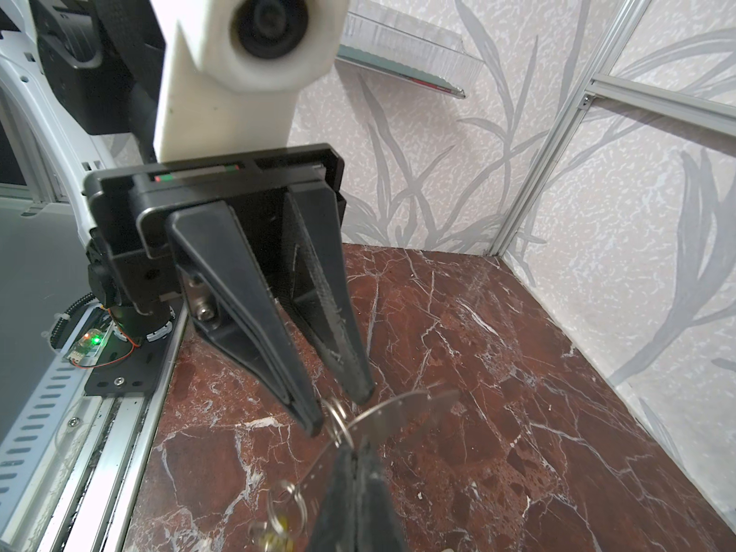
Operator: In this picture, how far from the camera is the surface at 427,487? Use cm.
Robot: 36.3 cm
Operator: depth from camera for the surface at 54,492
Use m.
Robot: 0.269 m
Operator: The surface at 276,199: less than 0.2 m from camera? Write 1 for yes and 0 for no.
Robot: 1
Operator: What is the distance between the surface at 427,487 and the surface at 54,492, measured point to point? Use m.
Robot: 0.371 m
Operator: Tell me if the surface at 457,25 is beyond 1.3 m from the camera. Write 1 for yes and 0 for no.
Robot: 0
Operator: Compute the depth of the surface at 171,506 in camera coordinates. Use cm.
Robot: 28.6 cm
